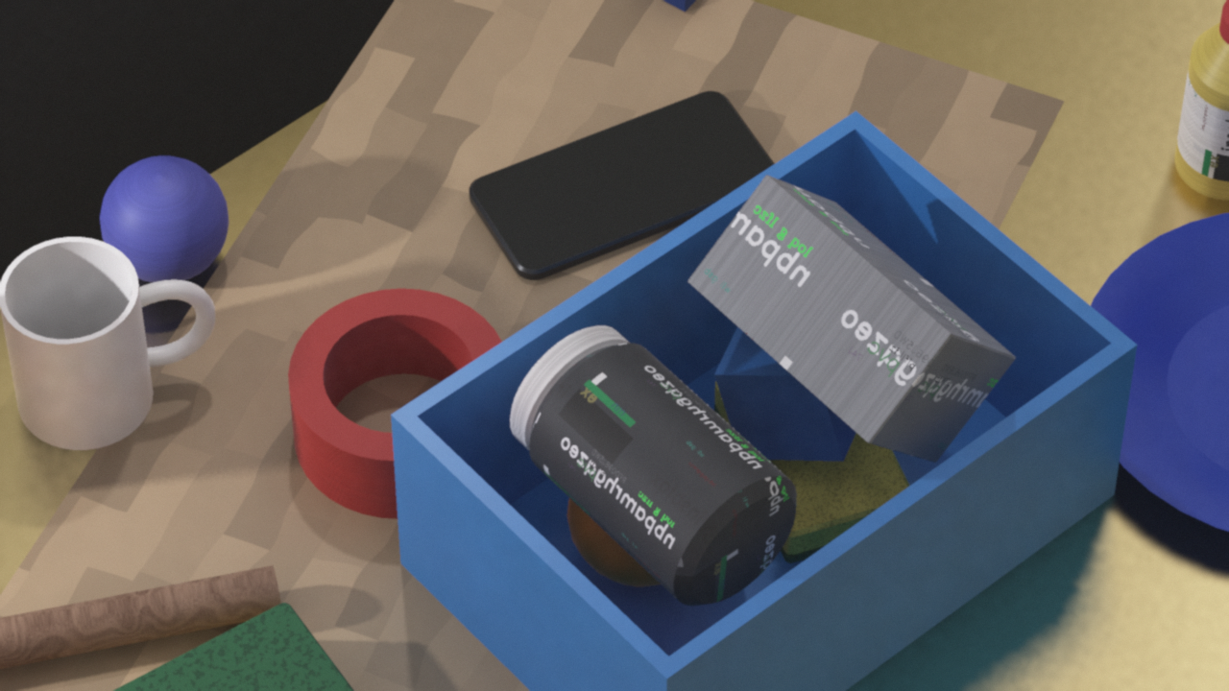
Input: Not the pixel distance, the real one: how far is the phone at pixel (617,184) from the jar at pixel (653,465)?
(a) 0.17m
(b) 0.33m
Output: b
Input: How far into the scene is point (1166,240), counting from the camera?
(a) 1.35m
(b) 2.20m
(c) 0.82m
(d) 3.61m
Output: b
Input: How far from the camera would you say the phone at pixel (617,184) is?
(a) 3.50m
(b) 2.24m
(c) 5.47m
Output: b
Input: Range to point (838,658)?
(a) 2.02m
(b) 3.89m
Output: a
Input: Camera distance of the jar at pixel (653,465)?
(a) 0.99m
(b) 1.39m
(c) 2.73m
(d) 1.95m
Output: d
Input: Please verify whether the lens is less than 1.3m from the mug at pixel (87,340).
(a) Yes
(b) No
Output: b
Input: What's the camera's distance to point (1048,231)?
(a) 2.23m
(b) 1.32m
Output: a
Input: What's the depth to point (651,183)?
(a) 2.24m
(b) 3.36m
Output: a
